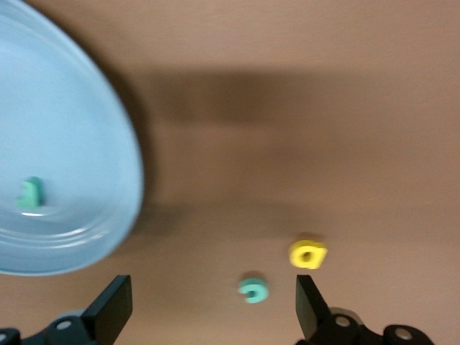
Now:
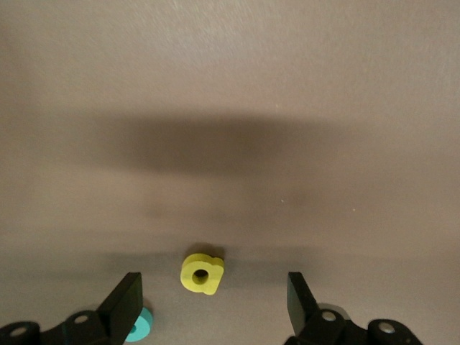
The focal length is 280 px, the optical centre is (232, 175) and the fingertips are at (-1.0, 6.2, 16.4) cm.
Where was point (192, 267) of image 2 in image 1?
[300, 250]
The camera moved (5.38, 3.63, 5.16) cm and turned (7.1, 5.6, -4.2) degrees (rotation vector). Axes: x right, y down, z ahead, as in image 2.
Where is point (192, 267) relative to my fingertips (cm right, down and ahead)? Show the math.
Same point in image 1: (300, 250)
Lens distortion: small
Without the rotation = (300, 250) rotated by (-7.1, -5.6, 4.2) degrees = (267, 291)
Disparity in x = 267 − 192 = 75 px
Pixels from centre = 267 − 232 = 35 px
Depth = (focal length × move right − pixels from centre × move ahead) ÷ disparity = (280 × 5.38 − 35 × 5.16) ÷ 75 = (1506.4 − 180.6) ÷ 75 = 1325.8 ÷ 75 = 17.7 cm
Right of the camera = (x − centre x) × depth ÷ focal length = (192 − 232) × 17.7 ÷ 280 = -2.5 cm
Down from the camera = (y − centre y) × depth ÷ focal length = (267 − 175) × 17.7 ÷ 280 = 5.8 cm
From the fingertips = (right, down, depth) − fingertips = (-2.5, 5.8, 17.7) − (-1.0, 6.2, 16.4) = (-1.5, -0.4, 1.3) cm
Would the fingertips close on that exact spot? maybe
